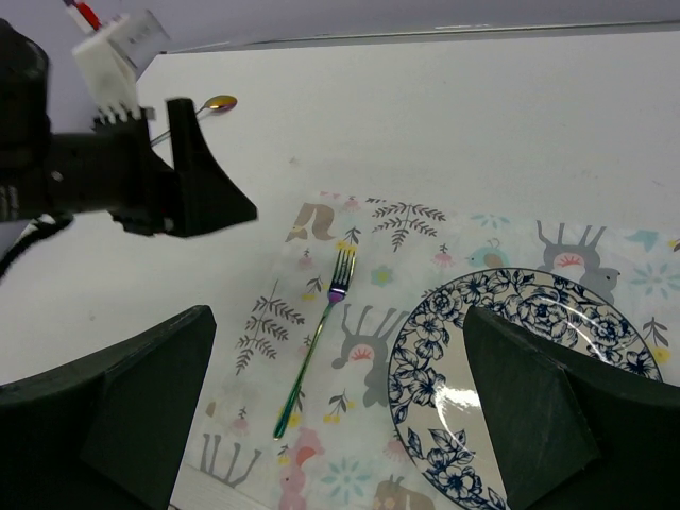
> How far is the plate located at (457, 367) laterally from where the fingertips are (centimetres)? Roughly is fine. Reply in plain English.
From here, 11 centimeters to the right.
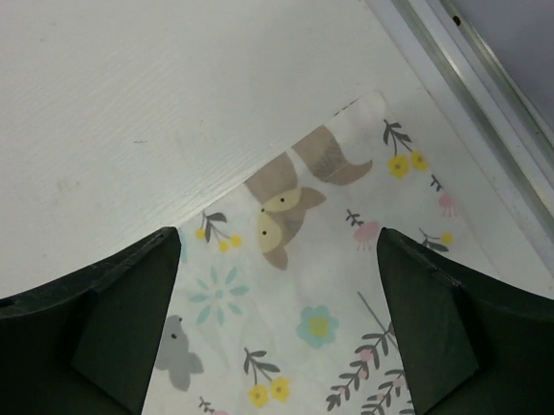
> How far is the metal edge strip located at (471, 79) laterally from where the fingertips are (centimetres)? Roughly is fine. Reply in plain English.
From here, 12 centimeters to the right.
